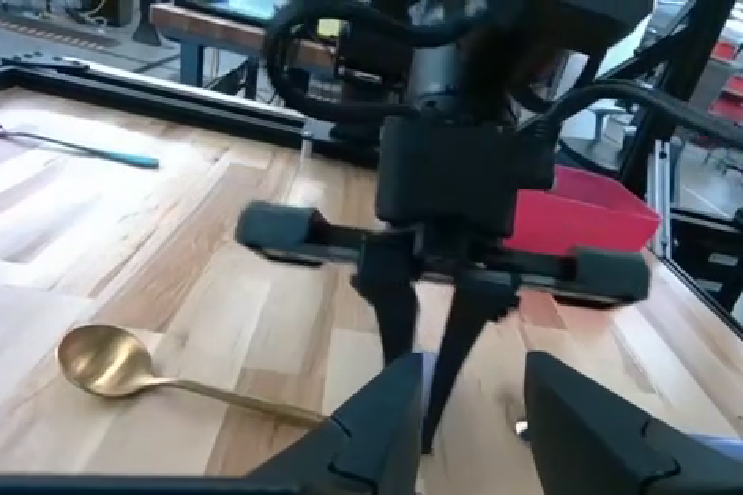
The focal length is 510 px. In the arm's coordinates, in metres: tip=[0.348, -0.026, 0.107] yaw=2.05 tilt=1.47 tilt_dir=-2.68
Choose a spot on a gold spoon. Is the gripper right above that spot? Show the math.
Gold spoon: pixel (101, 361)
Spot straight below the gripper: below the picture
Gap right in the picture ≈ -0.144 m
Gap up in the picture ≈ 0.104 m
Picture right, in the arm's axes = (cos(yaw), sin(yaw)) = (cos(2.05), sin(2.05)) = (-0.461, 0.887)
Picture up, in the arm's axes = (-sin(yaw), cos(yaw)) = (-0.887, -0.461)
Move = gap right × picture right + gap up × picture up = -0.144 × (-0.461, 0.887) + 0.104 × (-0.887, -0.461) = (-0.026, -0.176) m
Goal = tip + move = (0.348, -0.026) + (-0.026, -0.176) = (0.322, -0.202) m
Length of the move = √((-0.026)² + (-0.176)²) = 0.178 m
Lined up (within 0.02 m)? 0.178 ≥ 0.02, so no
